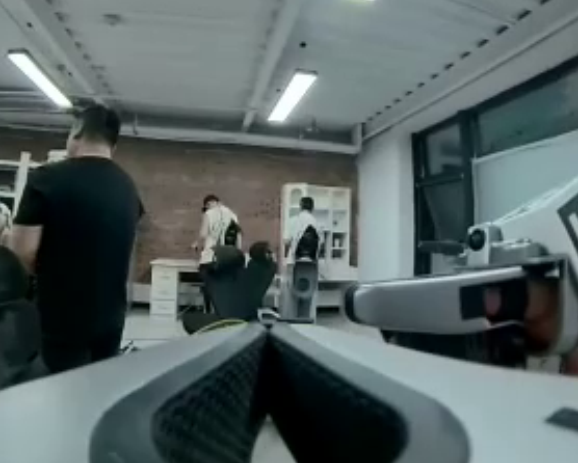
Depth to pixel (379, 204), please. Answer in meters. 4.37 meters
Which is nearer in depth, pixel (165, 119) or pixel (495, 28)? pixel (495, 28)
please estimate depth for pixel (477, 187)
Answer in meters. 3.16 meters
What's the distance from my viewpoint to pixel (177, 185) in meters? 4.32 meters
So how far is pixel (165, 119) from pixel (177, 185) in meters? 1.01 meters
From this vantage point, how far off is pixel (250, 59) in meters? 2.78 meters
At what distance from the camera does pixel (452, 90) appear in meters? 2.84 meters
